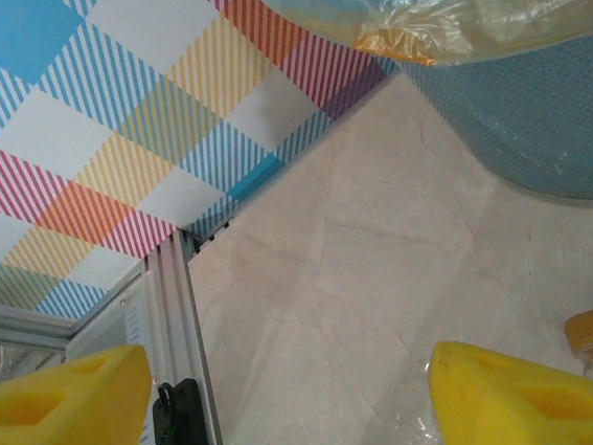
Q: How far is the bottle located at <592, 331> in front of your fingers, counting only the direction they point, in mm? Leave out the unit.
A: 102
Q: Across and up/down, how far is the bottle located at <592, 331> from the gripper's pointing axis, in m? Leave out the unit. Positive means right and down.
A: +0.167, +0.084
